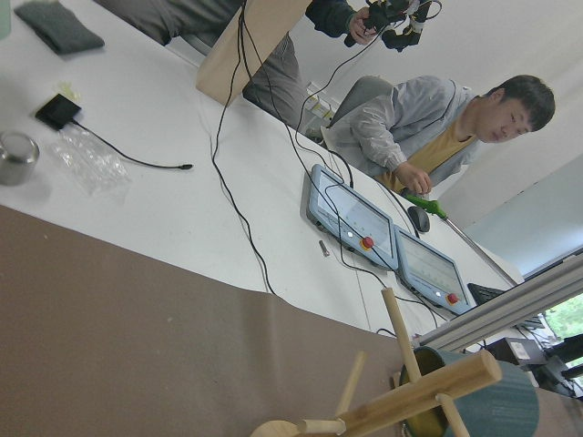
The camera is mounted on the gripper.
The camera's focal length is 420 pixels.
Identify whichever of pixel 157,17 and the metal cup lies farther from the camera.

Pixel 157,17 sits farther back.

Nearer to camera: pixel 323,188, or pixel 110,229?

Pixel 110,229, by the look of it.

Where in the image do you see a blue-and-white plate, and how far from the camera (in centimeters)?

This image doesn't seem to have a blue-and-white plate in it.

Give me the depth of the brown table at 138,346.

About 45.8 cm.

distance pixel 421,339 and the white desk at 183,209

Roughly 49.8 cm in a straight line.

